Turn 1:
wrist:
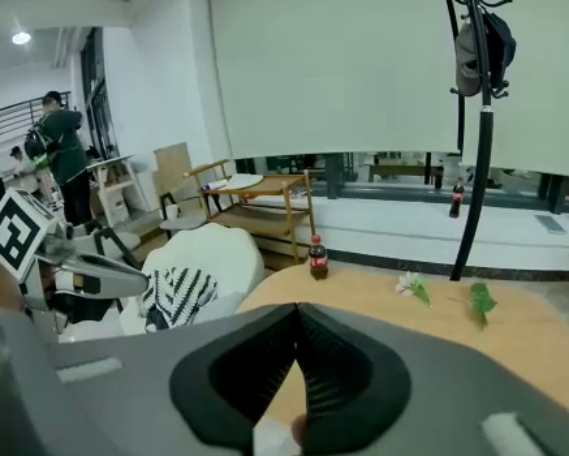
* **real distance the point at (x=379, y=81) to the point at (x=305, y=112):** 0.506 meters
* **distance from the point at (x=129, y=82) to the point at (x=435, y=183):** 3.358 meters
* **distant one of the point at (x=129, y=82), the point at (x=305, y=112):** the point at (x=129, y=82)
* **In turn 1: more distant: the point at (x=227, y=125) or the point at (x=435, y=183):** the point at (x=227, y=125)
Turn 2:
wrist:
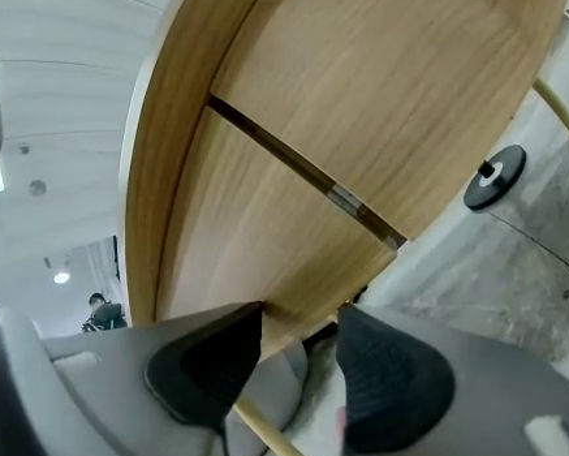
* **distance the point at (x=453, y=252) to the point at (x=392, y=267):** 0.413 meters
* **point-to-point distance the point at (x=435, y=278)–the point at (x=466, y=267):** 0.120 meters
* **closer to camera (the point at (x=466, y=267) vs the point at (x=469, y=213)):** the point at (x=466, y=267)
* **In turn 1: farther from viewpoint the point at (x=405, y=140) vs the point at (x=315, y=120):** the point at (x=315, y=120)
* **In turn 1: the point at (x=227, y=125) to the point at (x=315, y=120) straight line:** 0.804 meters
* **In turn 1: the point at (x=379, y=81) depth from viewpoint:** 0.858 meters
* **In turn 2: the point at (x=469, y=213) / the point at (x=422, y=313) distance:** 0.397 meters
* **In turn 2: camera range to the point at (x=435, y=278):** 0.502 meters
